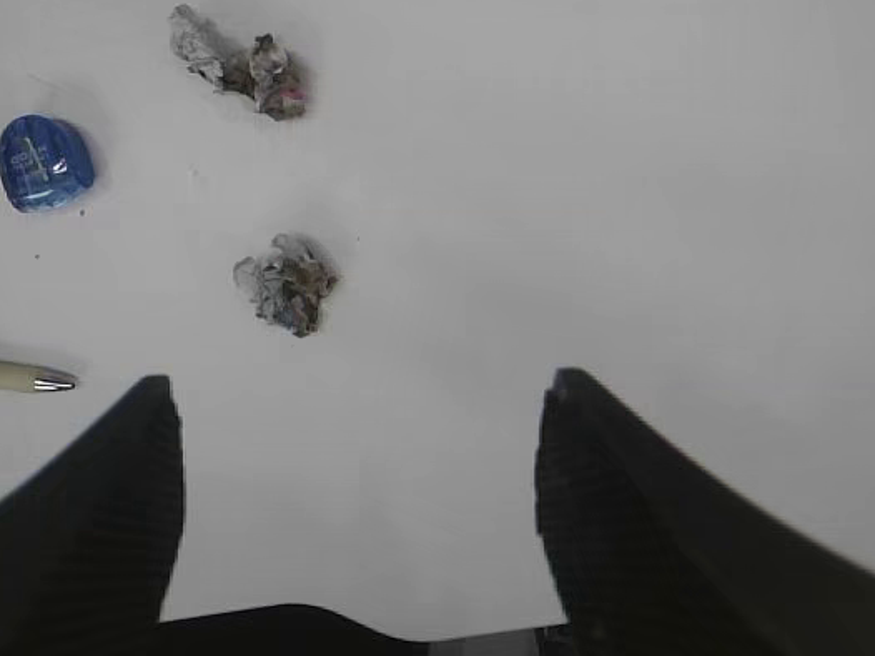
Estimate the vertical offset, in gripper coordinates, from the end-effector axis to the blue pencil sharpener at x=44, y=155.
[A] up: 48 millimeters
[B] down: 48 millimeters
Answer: [B]
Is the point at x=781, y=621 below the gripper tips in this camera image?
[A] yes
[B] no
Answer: [A]
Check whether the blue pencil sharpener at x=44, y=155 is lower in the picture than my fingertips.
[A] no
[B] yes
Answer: [A]
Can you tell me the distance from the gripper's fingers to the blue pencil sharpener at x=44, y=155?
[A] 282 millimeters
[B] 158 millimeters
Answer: [A]
